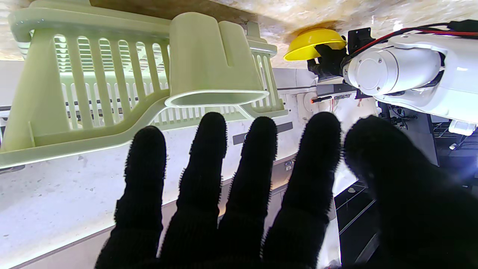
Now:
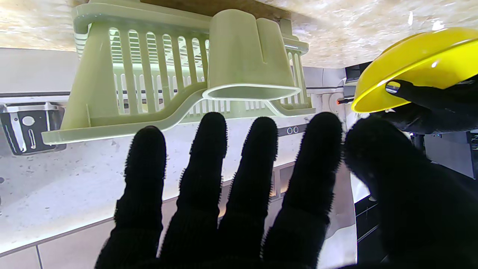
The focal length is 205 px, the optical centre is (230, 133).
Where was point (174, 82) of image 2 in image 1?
[134, 90]
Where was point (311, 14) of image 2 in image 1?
[277, 17]
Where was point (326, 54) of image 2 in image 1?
hidden
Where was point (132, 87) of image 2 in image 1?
[84, 97]
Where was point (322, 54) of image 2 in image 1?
hidden
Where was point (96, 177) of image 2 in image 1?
[61, 196]
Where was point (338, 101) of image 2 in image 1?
[312, 100]
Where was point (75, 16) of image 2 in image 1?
[12, 22]
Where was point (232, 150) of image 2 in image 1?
hidden
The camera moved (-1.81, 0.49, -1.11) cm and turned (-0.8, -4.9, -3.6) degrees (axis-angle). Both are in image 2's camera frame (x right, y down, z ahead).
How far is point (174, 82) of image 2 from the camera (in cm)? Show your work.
Same point in image 1: (134, 90)
Lens distortion: small
Without the rotation = (134, 90) rotated by (0.8, 4.9, 3.6) degrees = (157, 83)
Parallax in x = 157 - 174 = -17 px
Pixels from centre = 157 - 230 = -73 px
Depth = (focal length * move right - pixels from centre * move ahead) / parallax = (205 * (-1.81) - (-73) * (-1.11)) / (-17) = (-371.05 - 81.03) / (-17) = -452.08 / (-17) = 26.6 cm
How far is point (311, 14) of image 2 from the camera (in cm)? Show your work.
Same point in image 1: (277, 17)
Lens distortion: small
Without the rotation = (277, 17) rotated by (0.8, 4.9, 3.6) degrees = (304, 14)
Parallax in x = 304 - 311 = -7 px, too small to triangulate
Depth: about 40.1 cm
